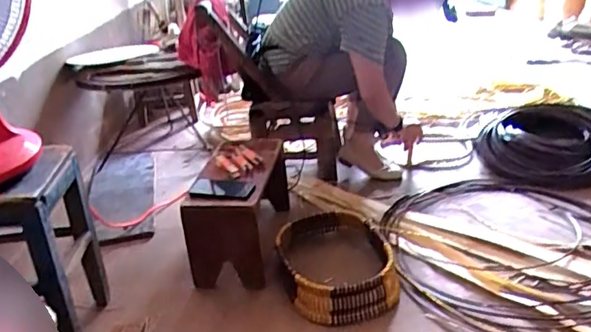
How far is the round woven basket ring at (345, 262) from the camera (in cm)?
140.4
